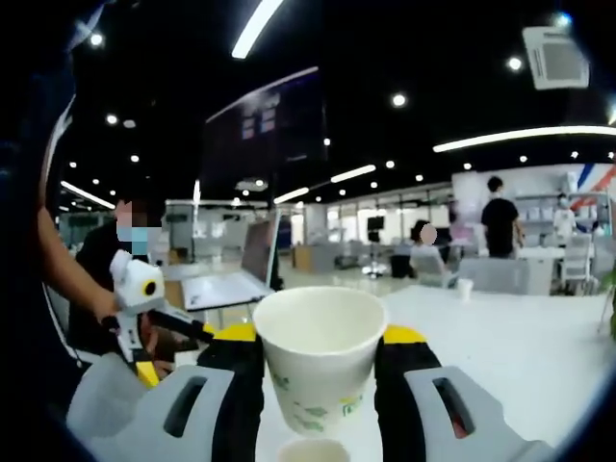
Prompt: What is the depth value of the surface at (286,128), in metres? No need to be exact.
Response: roughly 0.58 m

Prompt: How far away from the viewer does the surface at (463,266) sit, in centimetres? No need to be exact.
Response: roughly 101 cm

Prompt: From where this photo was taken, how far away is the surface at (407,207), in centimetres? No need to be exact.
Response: roughly 633 cm

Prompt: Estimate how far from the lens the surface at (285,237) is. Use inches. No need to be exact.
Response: roughly 276 in

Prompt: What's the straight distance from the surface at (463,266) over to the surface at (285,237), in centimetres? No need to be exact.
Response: roughly 633 cm

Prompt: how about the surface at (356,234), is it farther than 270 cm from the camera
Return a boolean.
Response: true

